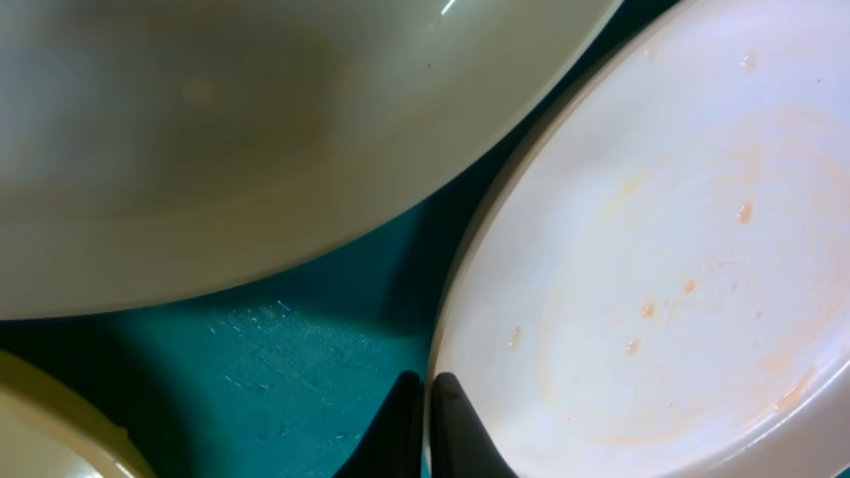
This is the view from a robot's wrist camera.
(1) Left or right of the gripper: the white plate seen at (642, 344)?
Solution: Right
